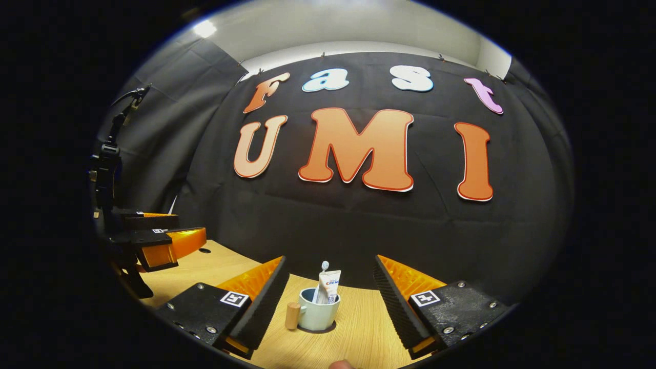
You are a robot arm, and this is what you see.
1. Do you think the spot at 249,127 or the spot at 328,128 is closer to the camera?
The spot at 328,128
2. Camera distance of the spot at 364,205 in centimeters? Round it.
45 cm
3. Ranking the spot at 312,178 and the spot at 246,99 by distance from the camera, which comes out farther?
The spot at 246,99
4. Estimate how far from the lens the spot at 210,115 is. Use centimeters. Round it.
67 cm
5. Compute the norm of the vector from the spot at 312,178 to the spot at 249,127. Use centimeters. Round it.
48 cm
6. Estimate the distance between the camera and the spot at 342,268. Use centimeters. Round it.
45 cm
